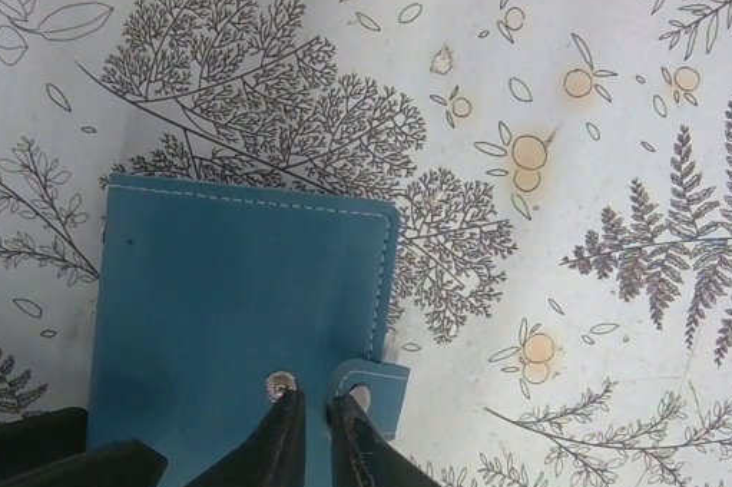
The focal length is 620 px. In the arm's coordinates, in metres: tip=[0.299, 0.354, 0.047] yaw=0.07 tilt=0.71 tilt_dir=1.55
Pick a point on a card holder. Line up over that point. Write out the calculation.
Card holder: pixel (245, 271)
Where the gripper would land: (312, 386)
Error right in the image ≈ -0.017 m
Error up in the image ≈ 0.032 m
Image right, in the arm's axes = (cos(yaw), sin(yaw)) = (cos(0.07), sin(0.07)) = (0.998, 0.070)
Image up, in the arm's axes = (-sin(yaw), cos(yaw)) = (-0.070, 0.998)
Move = error right · image right + error up · image up = -0.017 · (0.998, 0.070) + 0.032 · (-0.070, 0.998) = (-0.019, 0.031) m
Goal = tip + move = (0.299, 0.354) + (-0.019, 0.031) = (0.280, 0.385) m
Length of the move = √((-0.019)² + 0.031²) = 0.036 m
Already lined up (within 0.02 m)? 0.036 ≥ 0.02, so no
